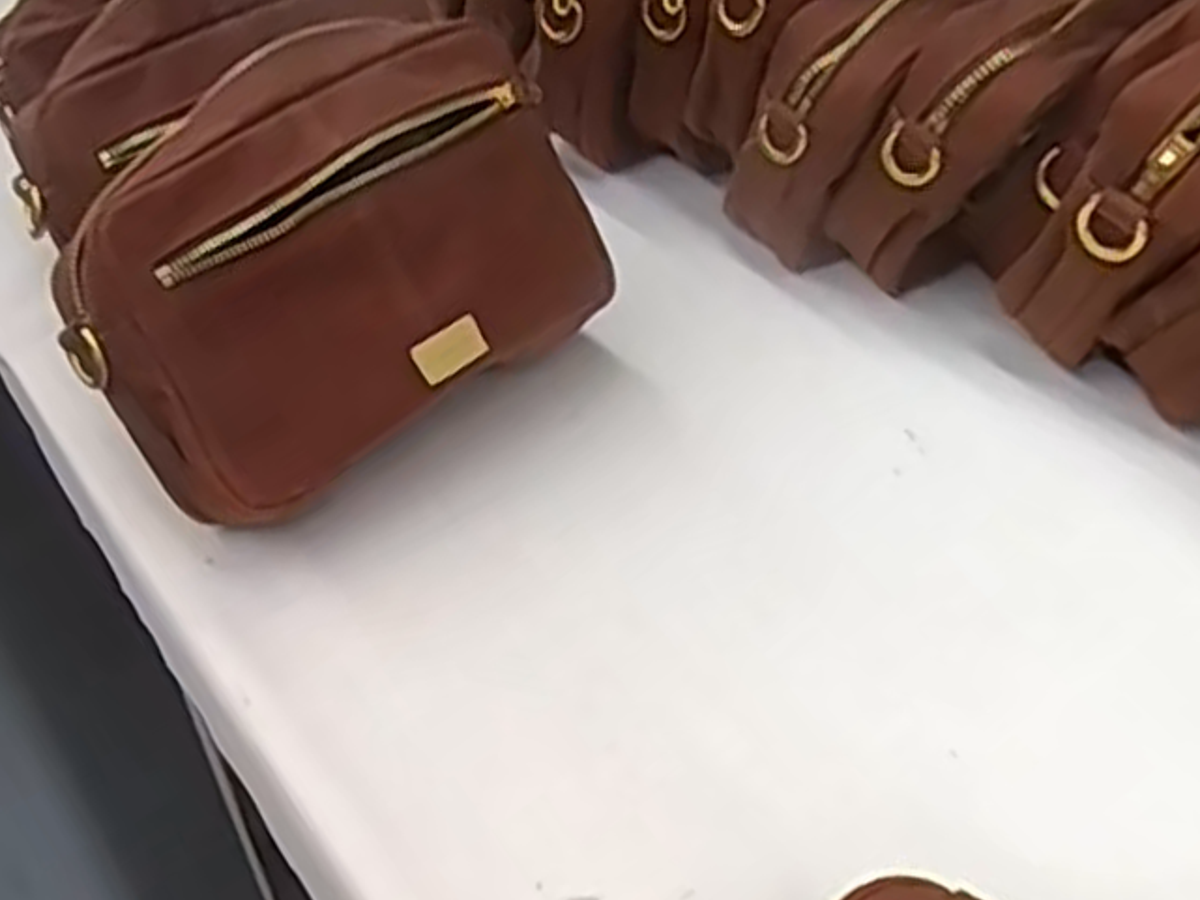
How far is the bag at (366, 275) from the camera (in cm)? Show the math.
Opposite edges: (83, 381), (532, 95)
Real span ≈ 18.9 cm
Apparent span = √((532 - 83)² + (381 - 95)²) = 532 px
Focal length ≈ 1240 px
Depth = focal length × real span / apparent span = 1240 × 18.9 / 532 = 44.1 cm
